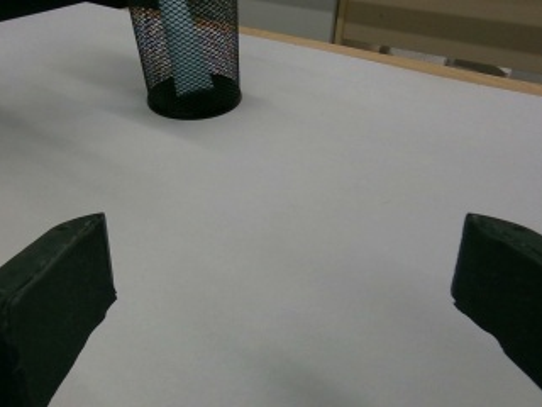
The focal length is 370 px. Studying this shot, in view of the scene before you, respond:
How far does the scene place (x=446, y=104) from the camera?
1.078 ft

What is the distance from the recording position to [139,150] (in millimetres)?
261

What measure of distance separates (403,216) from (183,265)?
5.00 inches

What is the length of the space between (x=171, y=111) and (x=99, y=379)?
211 mm

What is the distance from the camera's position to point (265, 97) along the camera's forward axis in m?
0.332

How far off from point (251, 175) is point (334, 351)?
0.126m

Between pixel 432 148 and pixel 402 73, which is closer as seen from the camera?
pixel 432 148

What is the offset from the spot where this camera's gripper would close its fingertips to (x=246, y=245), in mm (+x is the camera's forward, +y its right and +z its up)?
(82, -15, -16)

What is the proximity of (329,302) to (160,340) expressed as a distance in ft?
0.250

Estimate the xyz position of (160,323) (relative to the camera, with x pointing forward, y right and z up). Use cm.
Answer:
(15.7, -4.8, -5.2)

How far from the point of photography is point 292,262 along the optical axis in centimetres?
18.8

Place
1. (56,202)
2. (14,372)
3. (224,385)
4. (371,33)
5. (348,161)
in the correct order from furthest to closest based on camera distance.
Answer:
(371,33), (348,161), (56,202), (224,385), (14,372)

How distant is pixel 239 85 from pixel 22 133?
0.585ft

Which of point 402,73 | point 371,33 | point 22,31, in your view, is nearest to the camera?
point 402,73

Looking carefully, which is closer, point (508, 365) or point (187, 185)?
point (508, 365)

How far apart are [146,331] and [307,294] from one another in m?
0.074

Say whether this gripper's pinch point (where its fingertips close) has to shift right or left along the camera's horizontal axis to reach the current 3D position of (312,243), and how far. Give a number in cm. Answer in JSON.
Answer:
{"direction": "right", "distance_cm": 2.0}

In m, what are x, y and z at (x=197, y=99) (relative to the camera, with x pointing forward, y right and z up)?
(0.289, -0.059, 0.083)

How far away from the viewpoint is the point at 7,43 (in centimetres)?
43.4

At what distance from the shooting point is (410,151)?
0.269 metres

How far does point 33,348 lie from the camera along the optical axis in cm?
5.8

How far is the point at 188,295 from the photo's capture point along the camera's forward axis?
6.64 inches

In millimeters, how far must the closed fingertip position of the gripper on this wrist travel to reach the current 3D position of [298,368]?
68

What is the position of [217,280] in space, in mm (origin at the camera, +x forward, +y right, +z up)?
(176, -26, -37)

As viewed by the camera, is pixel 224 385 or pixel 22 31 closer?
pixel 224 385

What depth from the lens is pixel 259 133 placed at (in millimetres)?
285

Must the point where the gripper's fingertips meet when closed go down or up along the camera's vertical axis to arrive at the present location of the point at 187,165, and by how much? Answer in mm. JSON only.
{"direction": "up", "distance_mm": 32}
